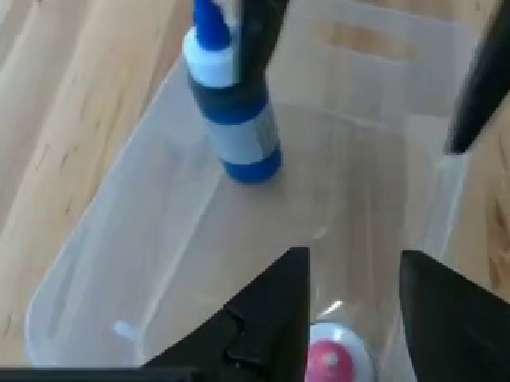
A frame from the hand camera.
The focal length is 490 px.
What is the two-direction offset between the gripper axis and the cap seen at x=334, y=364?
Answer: 0.3 cm to the left, 10.0 cm down
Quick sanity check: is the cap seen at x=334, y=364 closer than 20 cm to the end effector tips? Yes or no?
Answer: yes
